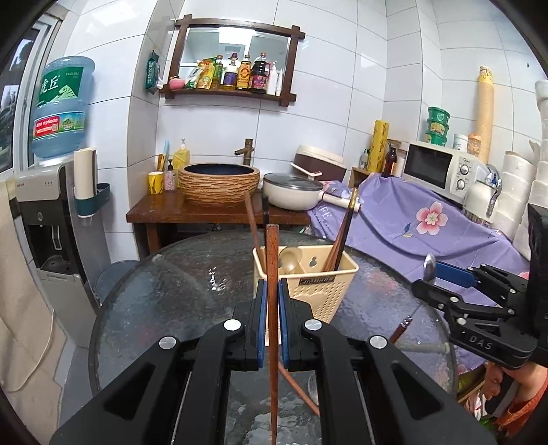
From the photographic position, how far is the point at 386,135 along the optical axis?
110.7 cm

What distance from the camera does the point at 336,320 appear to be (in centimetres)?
38.1

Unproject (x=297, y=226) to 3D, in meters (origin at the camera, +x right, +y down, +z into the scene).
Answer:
(0.108, -0.016, 0.939)

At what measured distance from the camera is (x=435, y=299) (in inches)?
5.10

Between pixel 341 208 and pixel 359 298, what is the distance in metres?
0.531

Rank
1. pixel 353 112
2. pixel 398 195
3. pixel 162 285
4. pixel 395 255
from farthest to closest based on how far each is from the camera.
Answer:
pixel 353 112 > pixel 398 195 > pixel 395 255 > pixel 162 285

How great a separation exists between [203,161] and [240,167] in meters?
0.247

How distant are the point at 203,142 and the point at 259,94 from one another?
0.410 m

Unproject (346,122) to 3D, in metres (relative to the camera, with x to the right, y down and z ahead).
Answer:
(0.485, -0.722, 1.209)

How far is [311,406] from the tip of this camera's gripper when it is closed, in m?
0.230

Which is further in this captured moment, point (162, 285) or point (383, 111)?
point (383, 111)

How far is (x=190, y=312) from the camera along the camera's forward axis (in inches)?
13.97

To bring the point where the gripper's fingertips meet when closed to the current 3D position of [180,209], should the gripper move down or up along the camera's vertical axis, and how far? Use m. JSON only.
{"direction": "up", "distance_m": 0.122}

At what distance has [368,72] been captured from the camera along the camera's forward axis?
1.061m

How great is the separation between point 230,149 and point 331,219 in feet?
2.262

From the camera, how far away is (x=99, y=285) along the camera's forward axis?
633mm

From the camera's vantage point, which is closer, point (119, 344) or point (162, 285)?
point (119, 344)

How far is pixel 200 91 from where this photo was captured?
887mm

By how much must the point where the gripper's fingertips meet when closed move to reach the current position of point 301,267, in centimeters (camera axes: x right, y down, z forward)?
(4.3, 2.3, 19.2)

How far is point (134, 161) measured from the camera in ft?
2.422

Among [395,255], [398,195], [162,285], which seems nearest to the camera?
[162,285]

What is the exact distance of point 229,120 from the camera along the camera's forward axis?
41.53 inches

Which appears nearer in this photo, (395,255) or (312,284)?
(312,284)

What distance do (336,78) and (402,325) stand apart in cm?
142.3

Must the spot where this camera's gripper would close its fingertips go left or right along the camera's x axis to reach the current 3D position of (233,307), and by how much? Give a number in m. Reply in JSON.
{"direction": "left", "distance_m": 0.078}

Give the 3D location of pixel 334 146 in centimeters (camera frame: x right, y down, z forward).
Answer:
(40.3, -55.2, 127.0)

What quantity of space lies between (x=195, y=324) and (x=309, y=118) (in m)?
1.243
